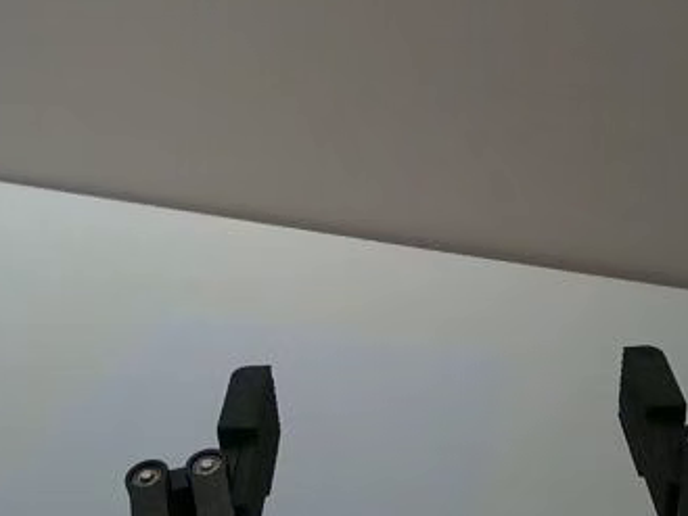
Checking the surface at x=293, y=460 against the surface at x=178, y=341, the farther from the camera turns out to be the surface at x=178, y=341.
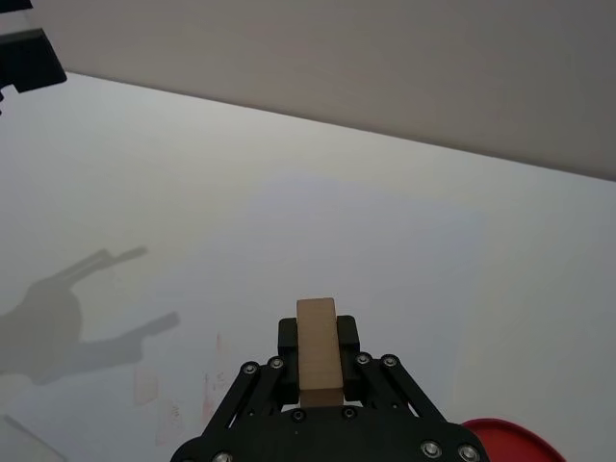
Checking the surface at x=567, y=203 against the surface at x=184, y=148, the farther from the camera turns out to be the surface at x=184, y=148.
